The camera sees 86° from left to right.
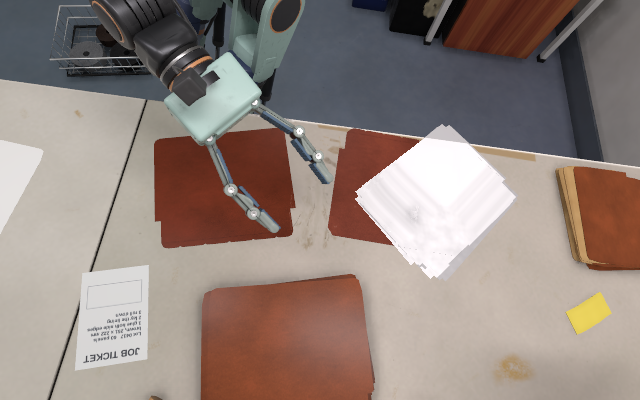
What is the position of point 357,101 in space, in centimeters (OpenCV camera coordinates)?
(17.8, -46.8, 163.6)

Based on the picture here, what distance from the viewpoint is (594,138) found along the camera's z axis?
155.8 cm

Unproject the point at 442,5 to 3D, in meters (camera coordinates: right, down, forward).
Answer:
(0.563, -0.894, 1.581)

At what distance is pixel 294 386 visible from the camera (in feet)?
1.72

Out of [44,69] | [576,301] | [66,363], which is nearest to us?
[66,363]

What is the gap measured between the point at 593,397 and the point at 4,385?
3.058 feet

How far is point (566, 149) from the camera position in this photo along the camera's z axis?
1653 mm

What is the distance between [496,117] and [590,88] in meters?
0.44

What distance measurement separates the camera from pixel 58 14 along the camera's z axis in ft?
4.94

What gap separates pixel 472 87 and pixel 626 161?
71.1cm

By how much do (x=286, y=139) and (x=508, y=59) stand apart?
166.2 centimetres

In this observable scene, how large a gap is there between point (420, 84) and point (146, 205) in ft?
4.83

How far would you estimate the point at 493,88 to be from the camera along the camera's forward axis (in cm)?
173.7

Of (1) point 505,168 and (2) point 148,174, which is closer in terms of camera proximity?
(2) point 148,174

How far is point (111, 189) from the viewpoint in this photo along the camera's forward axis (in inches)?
24.54

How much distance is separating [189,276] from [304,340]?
22.2cm

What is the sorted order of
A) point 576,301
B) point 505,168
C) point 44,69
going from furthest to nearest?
point 44,69
point 505,168
point 576,301

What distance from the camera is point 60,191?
0.61 metres

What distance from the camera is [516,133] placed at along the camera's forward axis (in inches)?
65.26

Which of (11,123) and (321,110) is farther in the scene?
(321,110)

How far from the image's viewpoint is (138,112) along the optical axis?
0.68m

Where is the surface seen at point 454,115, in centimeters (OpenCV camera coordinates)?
(64.9, -40.8, 166.0)

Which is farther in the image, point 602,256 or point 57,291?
point 602,256
